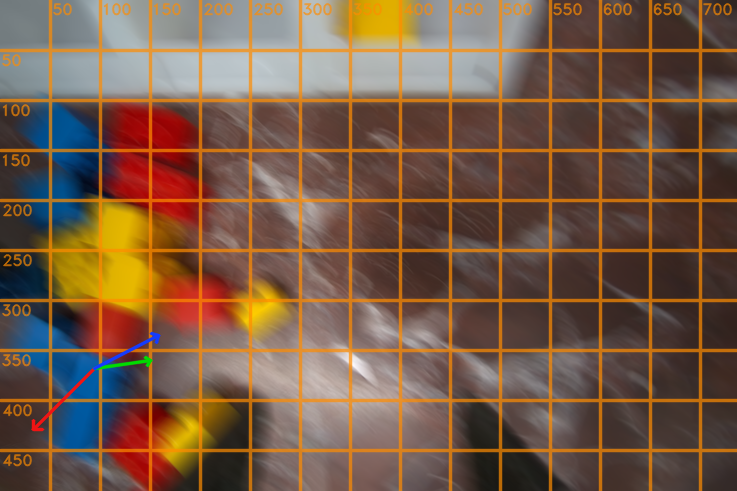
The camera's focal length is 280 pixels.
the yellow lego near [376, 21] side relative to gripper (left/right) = Right.
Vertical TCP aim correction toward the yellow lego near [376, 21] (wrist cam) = Up.
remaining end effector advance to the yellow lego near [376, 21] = 6.2 inches.
